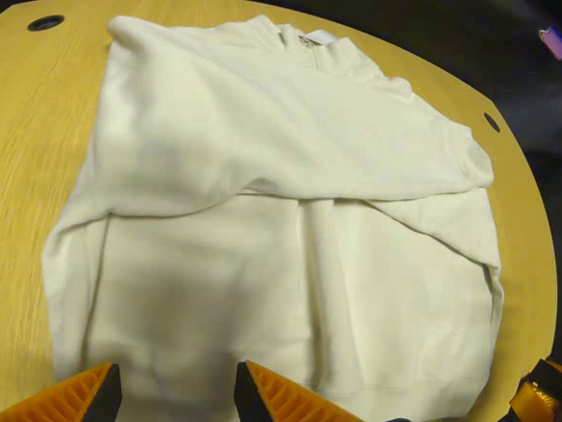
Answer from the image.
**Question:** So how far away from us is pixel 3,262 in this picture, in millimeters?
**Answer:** Approximately 130 mm.

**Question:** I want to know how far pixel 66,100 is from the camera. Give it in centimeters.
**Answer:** Maybe 19.2 cm.

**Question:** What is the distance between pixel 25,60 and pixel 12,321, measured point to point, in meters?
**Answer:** It's about 0.288 m.

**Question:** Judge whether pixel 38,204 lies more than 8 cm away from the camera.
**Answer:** Yes.

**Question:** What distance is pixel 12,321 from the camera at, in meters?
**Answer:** 0.119 m from the camera.

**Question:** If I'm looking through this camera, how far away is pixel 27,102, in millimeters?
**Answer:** Its depth is about 178 mm.

